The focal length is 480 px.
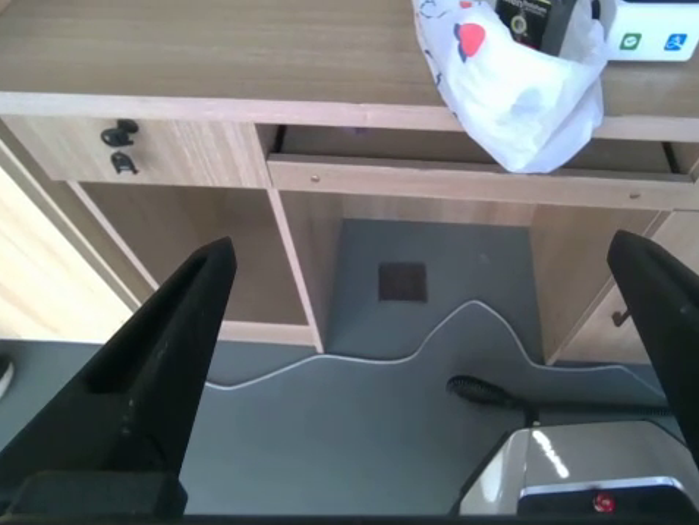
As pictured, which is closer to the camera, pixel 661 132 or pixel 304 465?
pixel 661 132

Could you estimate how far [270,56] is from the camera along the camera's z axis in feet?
1.623

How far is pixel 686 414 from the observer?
95mm

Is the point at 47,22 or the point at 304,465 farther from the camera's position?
the point at 304,465

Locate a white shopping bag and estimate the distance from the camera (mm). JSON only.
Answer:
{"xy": [515, 87], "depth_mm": 347}

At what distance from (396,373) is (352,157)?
563mm

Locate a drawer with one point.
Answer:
(476, 153)

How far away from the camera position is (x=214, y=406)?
0.974 m

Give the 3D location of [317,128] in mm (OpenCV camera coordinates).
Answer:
(-36, -152, 553)

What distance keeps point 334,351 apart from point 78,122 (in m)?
0.650

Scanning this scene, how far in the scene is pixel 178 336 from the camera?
3.84 inches

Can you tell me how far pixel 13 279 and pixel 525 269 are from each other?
98.4 cm

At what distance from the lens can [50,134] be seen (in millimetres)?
538

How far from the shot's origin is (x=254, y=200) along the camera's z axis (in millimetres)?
1109

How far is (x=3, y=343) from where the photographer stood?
3.595 ft

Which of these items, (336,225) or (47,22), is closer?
(47,22)

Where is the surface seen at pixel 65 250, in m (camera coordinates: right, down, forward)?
(-0.404, -0.017, 0.705)

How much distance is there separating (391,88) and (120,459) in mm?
437

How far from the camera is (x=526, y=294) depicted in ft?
3.457
